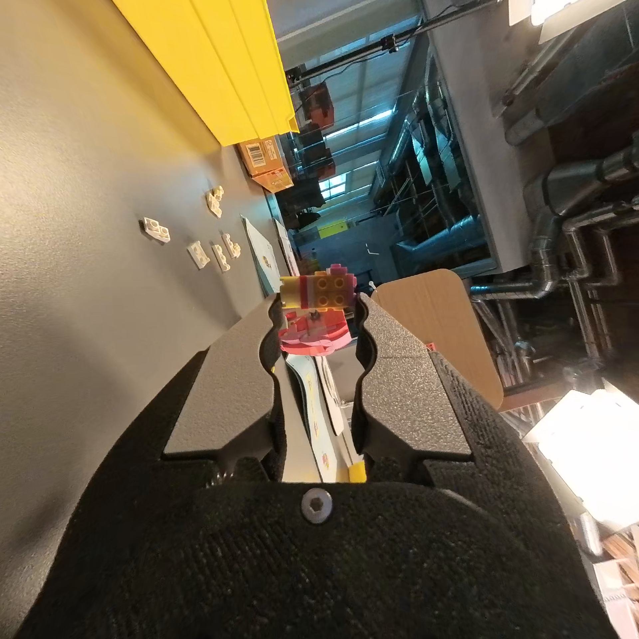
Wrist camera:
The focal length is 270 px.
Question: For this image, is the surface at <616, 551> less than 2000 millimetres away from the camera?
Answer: No.

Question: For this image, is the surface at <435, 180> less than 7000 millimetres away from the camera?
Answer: Yes.

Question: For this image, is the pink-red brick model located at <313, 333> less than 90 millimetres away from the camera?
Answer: No.

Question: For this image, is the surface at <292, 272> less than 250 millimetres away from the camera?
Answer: No.

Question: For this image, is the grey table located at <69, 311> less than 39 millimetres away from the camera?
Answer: No.

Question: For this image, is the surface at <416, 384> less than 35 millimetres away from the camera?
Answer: No.

